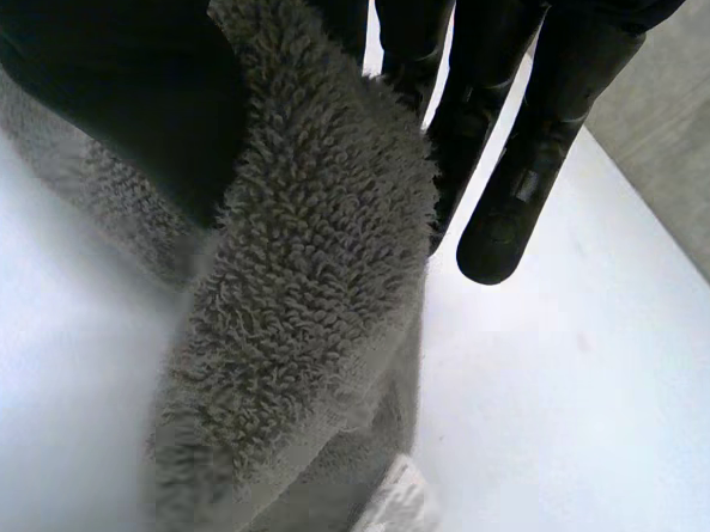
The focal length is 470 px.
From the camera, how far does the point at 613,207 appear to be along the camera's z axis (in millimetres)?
562

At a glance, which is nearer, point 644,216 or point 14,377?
point 14,377

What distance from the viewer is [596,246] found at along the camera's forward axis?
47.0cm

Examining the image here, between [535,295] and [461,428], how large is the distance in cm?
15.0

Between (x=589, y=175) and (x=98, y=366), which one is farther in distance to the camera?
(x=589, y=175)

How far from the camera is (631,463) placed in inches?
12.33

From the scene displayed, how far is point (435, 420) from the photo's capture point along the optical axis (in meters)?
0.247

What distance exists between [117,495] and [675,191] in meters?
0.689

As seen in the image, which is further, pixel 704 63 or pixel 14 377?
pixel 704 63

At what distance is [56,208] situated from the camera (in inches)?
7.93

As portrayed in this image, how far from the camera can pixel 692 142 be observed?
58.9 centimetres

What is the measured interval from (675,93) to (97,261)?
2.242 ft

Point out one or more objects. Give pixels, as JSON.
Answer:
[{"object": "white label", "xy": [389, 518]}]

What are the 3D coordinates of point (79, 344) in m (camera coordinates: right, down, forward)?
(-0.108, 0.031, 0.180)

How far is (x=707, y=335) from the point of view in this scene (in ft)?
1.632

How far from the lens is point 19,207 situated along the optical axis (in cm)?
19.5

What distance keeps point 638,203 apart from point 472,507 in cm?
53.4

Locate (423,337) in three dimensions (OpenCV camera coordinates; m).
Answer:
(0.040, 0.042, 0.277)
